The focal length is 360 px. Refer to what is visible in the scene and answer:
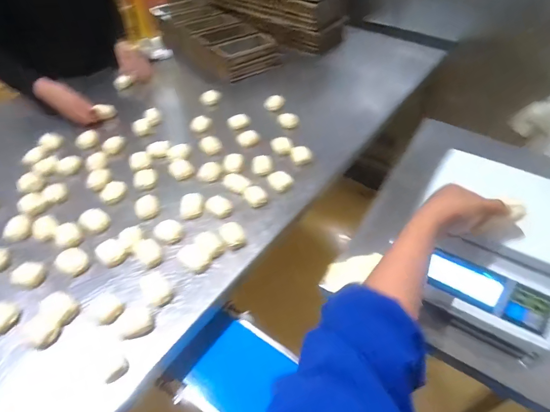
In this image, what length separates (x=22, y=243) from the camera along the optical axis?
2.422 ft

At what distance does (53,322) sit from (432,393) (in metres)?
1.281

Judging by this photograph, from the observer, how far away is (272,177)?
0.882m

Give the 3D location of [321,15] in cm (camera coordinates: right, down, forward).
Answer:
(17.4, -71.0, 132.0)

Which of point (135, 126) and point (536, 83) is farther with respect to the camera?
point (536, 83)

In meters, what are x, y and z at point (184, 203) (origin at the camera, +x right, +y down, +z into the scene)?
(-0.207, -0.005, 0.813)

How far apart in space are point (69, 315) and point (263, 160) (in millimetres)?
543

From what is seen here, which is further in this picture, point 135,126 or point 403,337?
point 135,126

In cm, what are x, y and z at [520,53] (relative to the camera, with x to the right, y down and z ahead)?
(85.3, -53.0, 123.1)

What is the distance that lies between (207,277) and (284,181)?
11.93 inches

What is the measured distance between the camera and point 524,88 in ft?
4.137

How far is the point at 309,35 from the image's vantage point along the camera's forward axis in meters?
1.381

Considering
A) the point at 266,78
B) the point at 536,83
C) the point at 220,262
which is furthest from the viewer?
the point at 266,78

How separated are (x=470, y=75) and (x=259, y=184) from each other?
1.106 meters

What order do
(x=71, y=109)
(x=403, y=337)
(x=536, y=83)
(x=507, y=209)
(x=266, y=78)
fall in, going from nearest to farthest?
1. (x=403, y=337)
2. (x=507, y=209)
3. (x=71, y=109)
4. (x=536, y=83)
5. (x=266, y=78)

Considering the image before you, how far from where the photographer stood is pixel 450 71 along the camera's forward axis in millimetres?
1505

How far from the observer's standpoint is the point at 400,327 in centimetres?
32.6

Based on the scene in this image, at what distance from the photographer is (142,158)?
0.930 m

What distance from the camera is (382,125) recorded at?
4.454 feet

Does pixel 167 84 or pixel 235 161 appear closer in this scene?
pixel 235 161

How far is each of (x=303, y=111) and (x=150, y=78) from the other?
0.629 meters

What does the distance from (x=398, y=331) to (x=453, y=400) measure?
1.206 meters

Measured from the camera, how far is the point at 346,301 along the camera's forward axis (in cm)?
34.6
